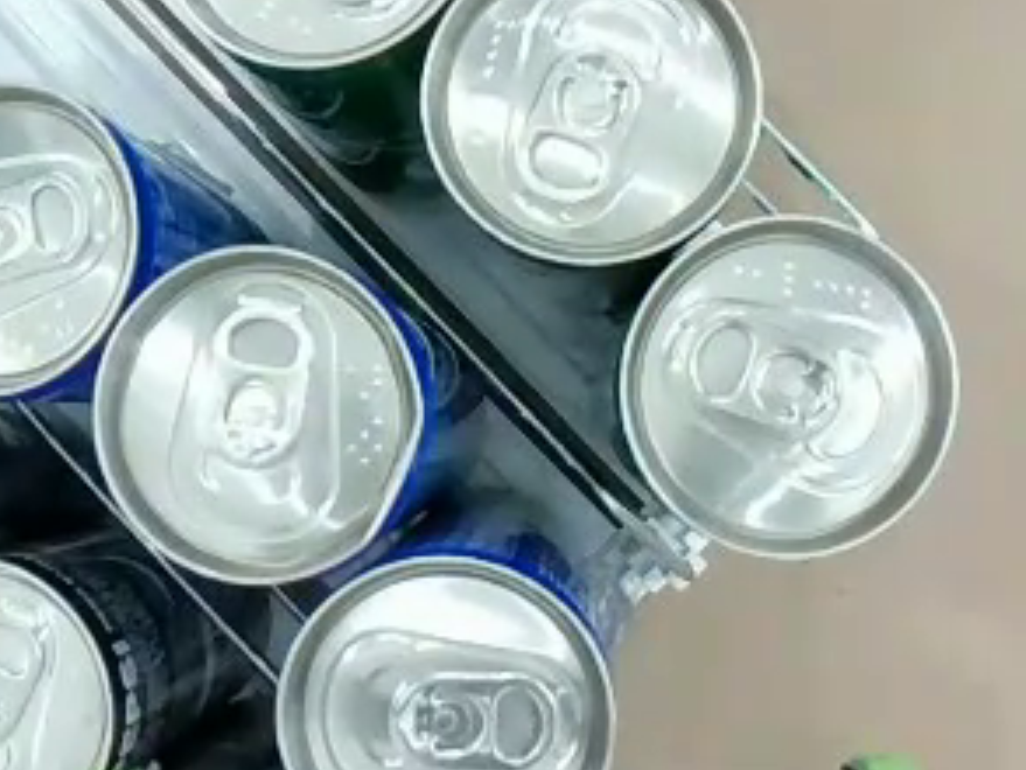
The estimated width of the blue-and-white can at (278,421) is 53 millimeters.
Measured from the camera, the blue-and-white can at (278,421) is 190 millimeters away.
